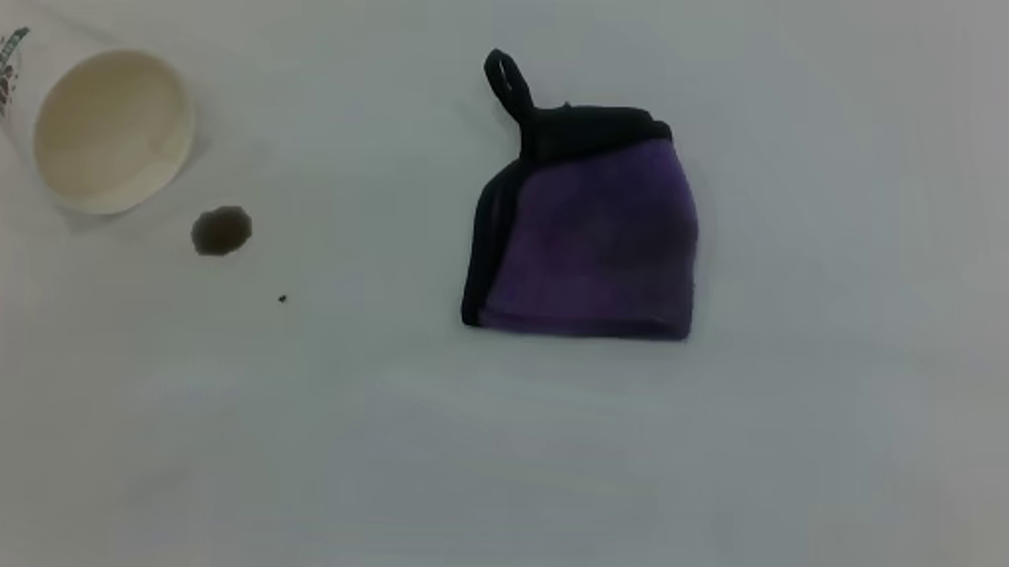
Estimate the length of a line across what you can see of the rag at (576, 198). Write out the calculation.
True size ≈ 10.3 cm
Edge pixels: (484, 189), (695, 210)
Size in pixels = √((695 - 484)² + (210 - 189)²) = 212 px
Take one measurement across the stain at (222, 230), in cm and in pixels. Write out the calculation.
True size ≈ 3.0 cm
Edge pixels: (194, 240), (250, 222)
Size in pixels = √((250 - 194)² + (240 - 222)²) = 59 px
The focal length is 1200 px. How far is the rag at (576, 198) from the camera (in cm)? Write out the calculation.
Depth = focal length · true size / size in pixels = 1200 · 10.3 / 212 = 58.3 cm
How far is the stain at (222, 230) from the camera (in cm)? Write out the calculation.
Depth = focal length · true size / size in pixels = 1200 · 3.0 / 59 = 61.0 cm
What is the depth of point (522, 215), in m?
0.579
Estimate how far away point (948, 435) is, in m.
0.518
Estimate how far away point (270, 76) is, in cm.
67.2
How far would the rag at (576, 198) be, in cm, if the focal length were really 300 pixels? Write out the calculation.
Depth = focal length · true size / size in pixels = 300 · 10.3 / 212 = 14.6 cm
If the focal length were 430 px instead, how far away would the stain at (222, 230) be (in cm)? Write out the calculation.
Depth = focal length · true size / size in pixels = 430 · 3.0 / 59 = 21.9 cm
